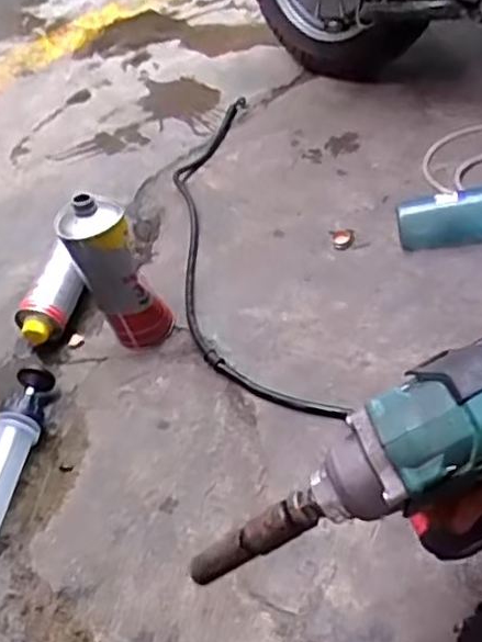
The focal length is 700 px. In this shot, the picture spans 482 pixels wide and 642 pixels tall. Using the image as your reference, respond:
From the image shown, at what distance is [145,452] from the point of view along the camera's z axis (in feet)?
2.72

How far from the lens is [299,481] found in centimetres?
75.3

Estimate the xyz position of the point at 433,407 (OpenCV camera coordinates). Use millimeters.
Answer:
(92, 41, 328)

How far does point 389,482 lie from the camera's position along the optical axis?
32.7 cm

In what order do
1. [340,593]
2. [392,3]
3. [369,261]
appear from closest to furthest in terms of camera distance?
1. [340,593]
2. [369,261]
3. [392,3]

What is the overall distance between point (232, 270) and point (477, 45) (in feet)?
1.67

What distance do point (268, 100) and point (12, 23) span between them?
2.438ft

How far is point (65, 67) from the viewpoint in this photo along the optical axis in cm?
152.4

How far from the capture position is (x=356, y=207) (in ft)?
3.51

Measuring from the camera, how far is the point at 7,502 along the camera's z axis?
803 millimetres

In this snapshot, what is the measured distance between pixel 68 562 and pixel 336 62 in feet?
3.10

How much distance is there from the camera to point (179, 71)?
56.24 inches

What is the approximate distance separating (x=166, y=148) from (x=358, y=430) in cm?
101.3

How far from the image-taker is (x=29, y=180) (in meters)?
1.28

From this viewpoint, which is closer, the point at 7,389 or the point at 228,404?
the point at 228,404

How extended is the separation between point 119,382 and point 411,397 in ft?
2.08

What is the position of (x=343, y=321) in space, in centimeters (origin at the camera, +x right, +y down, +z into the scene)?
(13.2, 0.1, 90.0)

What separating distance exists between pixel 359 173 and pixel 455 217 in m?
0.21

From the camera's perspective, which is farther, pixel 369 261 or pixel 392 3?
pixel 392 3

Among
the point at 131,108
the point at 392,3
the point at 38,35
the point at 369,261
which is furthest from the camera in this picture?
the point at 38,35

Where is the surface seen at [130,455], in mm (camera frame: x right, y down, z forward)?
(-130, 160, 831)

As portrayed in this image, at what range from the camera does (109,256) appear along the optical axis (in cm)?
85.6

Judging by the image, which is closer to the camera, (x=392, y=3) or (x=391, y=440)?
(x=391, y=440)
